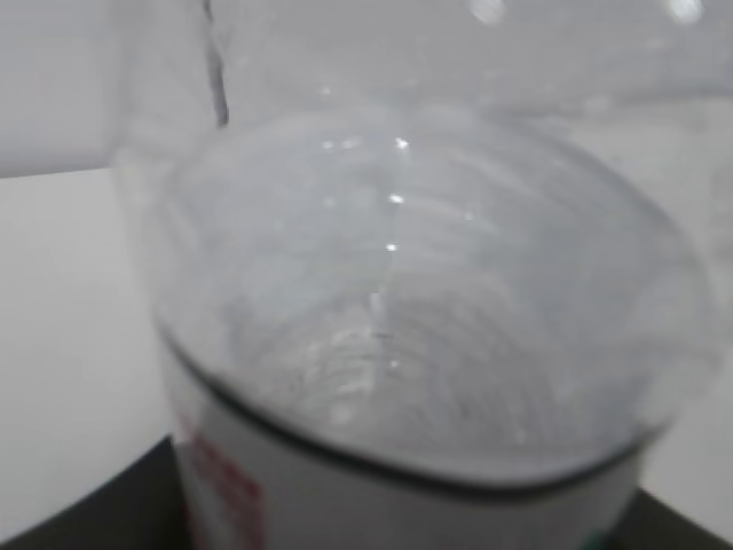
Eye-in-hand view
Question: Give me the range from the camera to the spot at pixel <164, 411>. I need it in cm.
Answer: Close to 21.7 cm.

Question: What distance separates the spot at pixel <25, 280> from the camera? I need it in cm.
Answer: It's about 27.3 cm away.

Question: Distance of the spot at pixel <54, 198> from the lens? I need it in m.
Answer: It's about 0.324 m away.

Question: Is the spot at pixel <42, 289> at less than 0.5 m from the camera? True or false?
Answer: True.

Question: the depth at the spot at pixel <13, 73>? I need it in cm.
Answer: About 31.6 cm.

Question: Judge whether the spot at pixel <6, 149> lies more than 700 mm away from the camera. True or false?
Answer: False.

